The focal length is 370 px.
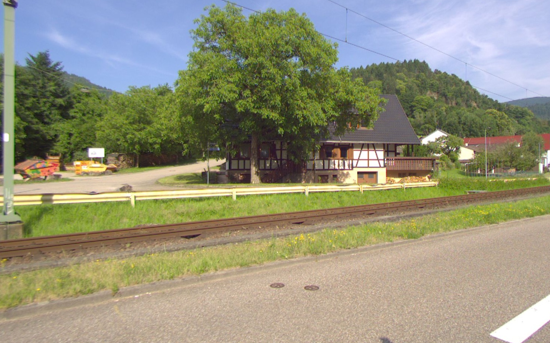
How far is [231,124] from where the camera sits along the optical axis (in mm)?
29180

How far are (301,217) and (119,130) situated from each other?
140ft

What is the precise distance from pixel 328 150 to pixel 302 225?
29.9 metres

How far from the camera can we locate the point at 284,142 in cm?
2916

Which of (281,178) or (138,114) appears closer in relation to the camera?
(281,178)

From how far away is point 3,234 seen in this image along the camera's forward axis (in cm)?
945

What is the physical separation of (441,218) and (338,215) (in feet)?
9.82

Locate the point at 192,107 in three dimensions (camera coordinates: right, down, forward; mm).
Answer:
(-5200, -3934, 23902)

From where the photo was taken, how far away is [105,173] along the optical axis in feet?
144

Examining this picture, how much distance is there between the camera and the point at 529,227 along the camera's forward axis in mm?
9334

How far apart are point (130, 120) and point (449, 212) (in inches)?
1669

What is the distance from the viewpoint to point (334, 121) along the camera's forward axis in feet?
101

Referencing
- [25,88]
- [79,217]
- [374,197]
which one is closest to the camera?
[79,217]

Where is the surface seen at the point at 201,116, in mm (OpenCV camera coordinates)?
(-4807, -3512, 24852)

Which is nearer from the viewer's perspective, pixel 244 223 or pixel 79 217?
pixel 244 223

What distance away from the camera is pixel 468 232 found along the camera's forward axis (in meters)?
8.66

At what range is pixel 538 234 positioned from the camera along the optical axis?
838cm

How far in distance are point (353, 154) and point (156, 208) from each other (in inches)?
978

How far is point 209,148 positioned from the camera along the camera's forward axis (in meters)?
26.7

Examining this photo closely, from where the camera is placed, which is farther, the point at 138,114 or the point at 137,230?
the point at 138,114

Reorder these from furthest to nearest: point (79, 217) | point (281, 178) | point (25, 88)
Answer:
point (25, 88)
point (281, 178)
point (79, 217)

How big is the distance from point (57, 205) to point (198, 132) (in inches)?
697

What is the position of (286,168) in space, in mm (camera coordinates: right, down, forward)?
(1066, -234, 33025)
